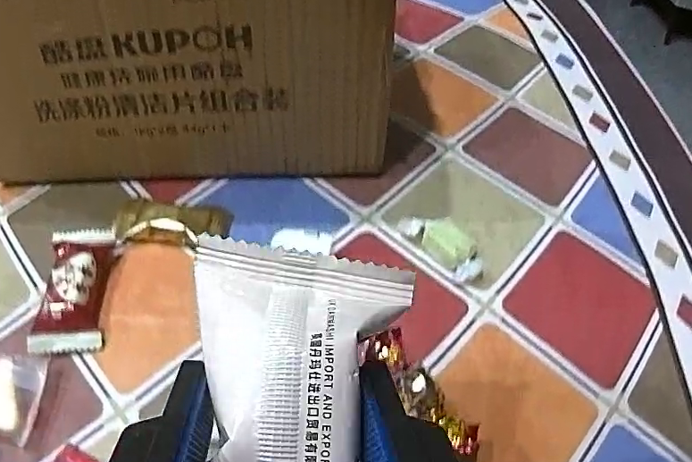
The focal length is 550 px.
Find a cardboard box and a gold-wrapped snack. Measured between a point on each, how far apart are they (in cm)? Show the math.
Cardboard box: at (196, 17), depth ≈ 22.2 cm
Gold-wrapped snack: at (142, 219), depth ≈ 27.3 cm
Difference in the image plane ≈ 9.2 cm
Depth difference = 27.3 − 22.2 = 5.1 cm
Straight-line distance = √(difference in the image plane² + depth difference²) = √(9.2² + 5.1²) = 10.5 cm
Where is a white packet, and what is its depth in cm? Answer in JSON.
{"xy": [281, 320], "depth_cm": 10.4}
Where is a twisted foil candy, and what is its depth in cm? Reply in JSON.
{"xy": [420, 396], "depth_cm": 19.1}
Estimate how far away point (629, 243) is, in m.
0.253
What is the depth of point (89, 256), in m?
0.247
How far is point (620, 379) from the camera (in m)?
0.205
